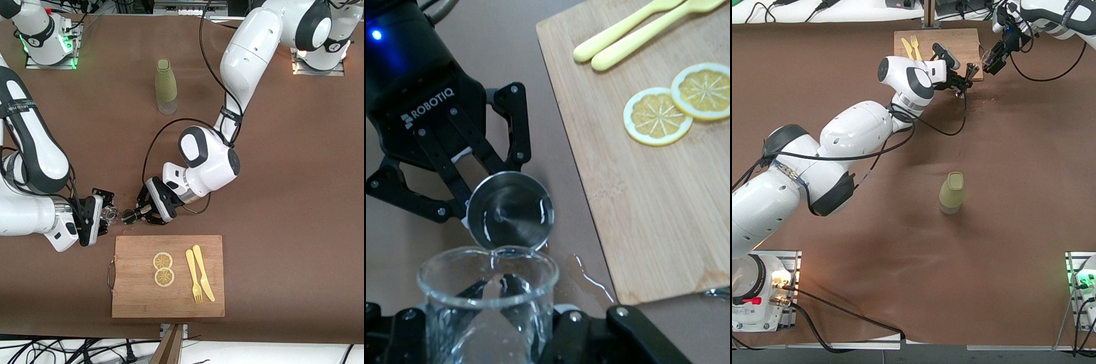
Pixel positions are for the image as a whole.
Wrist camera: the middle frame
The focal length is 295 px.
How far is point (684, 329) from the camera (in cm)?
22.0
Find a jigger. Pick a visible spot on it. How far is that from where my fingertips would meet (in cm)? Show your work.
Where the fingertips would meet: pixel (502, 290), depth ≈ 16.4 cm
Jigger: pixel (509, 212), depth ≈ 17.3 cm
Forward = object depth − fingertip depth = 17.3 − 16.4 = 0.9 cm
Right of the fingertips ≈ 0.4 cm
Down from the fingertips ≈ -4.3 cm
Straight-line distance = √(forward² + right² + down²) = √(0.9² + 0.4² + (-4.3)²) = 4.4 cm
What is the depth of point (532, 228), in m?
0.17
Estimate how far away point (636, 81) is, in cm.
28.4
